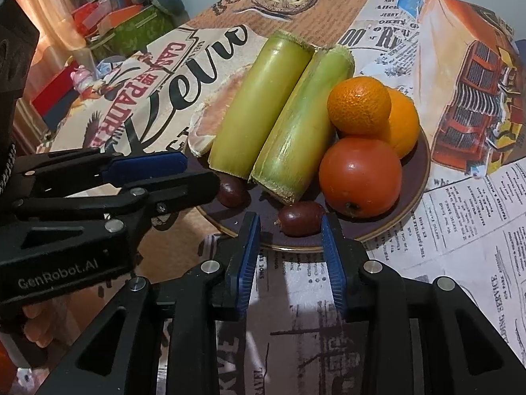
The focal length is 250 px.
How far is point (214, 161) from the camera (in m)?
0.159
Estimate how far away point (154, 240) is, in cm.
16.3
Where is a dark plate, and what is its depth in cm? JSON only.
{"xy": [416, 165], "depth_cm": 15.7}
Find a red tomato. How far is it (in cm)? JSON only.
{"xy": [360, 171], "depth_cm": 12.3}
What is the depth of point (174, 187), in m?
0.109
